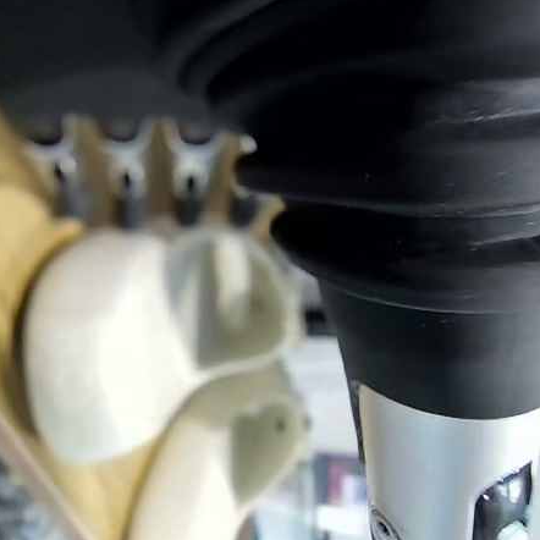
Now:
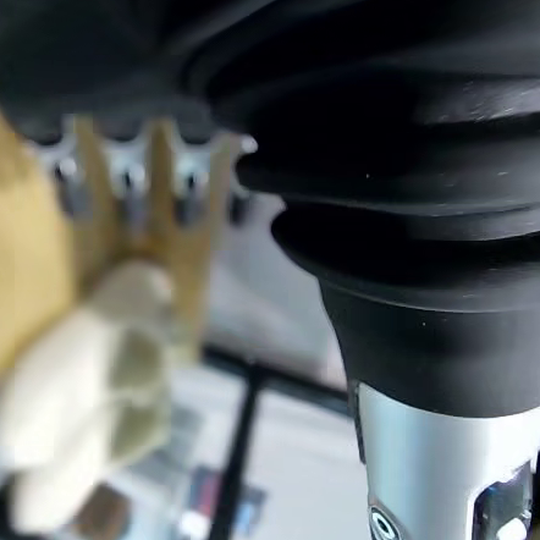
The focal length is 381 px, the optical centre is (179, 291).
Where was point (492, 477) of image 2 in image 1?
moved
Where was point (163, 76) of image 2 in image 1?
on the gripper
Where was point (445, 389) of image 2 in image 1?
on the gripper
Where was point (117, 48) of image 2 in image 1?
on the gripper
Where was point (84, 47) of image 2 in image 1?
on the gripper
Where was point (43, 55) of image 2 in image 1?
on the gripper
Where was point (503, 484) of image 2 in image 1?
moved
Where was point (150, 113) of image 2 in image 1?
on the gripper
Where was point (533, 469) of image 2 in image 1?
on the gripper
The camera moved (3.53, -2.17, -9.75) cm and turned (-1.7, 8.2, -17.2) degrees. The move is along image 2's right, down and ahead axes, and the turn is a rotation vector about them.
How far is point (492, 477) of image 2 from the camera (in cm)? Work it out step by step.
Match in image 1: it moved, so can't triangulate
Estimated depth ≈ 9.6 cm
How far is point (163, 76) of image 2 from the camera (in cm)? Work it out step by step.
Match in image 1: it moves with the camera, so can't triangulate
Estimated depth ≈ 7.8 cm
